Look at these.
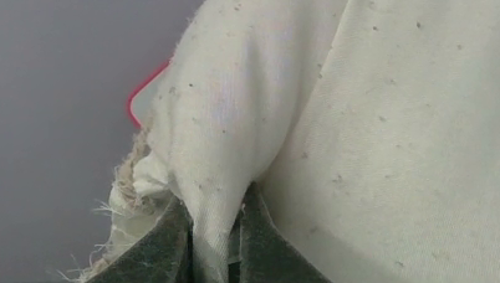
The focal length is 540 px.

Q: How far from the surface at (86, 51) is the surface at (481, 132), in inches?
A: 23.9 inches
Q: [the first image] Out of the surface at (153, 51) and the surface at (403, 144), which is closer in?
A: The surface at (403, 144)
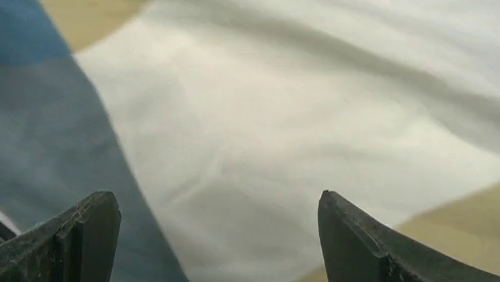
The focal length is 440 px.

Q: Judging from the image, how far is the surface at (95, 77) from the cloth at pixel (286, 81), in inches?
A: 3.5 inches
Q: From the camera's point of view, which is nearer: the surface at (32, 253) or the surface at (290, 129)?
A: The surface at (32, 253)
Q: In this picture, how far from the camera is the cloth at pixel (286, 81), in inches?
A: 7.2 inches
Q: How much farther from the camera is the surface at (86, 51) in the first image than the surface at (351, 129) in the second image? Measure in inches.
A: 19.9 inches
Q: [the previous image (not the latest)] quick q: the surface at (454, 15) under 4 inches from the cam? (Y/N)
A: N
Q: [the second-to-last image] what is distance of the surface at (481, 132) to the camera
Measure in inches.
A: 6.1 inches
